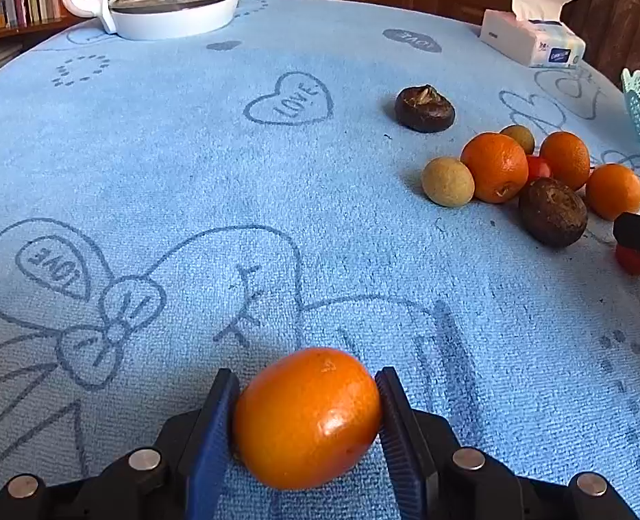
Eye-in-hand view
What depth does the camera see the point at (251, 288) at? Roughly is fine.
=> Approximately 16 cm
From this vantage point, how far off is the point at (31, 16)? Roughly is fine.
=> Approximately 115 cm
what depth is the point at (504, 182) at
Roughly is fine.
=> Approximately 20 cm
distance camera the point at (421, 452)
Roughly is fine.
=> Approximately 8 cm
